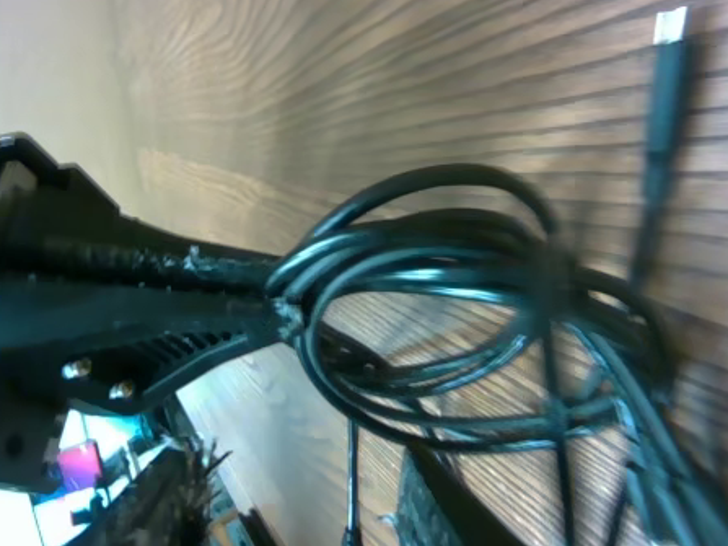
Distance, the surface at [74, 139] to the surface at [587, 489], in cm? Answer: 80.1 cm
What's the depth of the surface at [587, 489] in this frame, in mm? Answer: 171 mm
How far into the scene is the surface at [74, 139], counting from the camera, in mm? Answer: 739 mm
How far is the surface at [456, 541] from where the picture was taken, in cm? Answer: 6.3 cm
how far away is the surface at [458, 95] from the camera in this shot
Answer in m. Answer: 0.184 m
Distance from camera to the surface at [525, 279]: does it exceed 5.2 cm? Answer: Yes
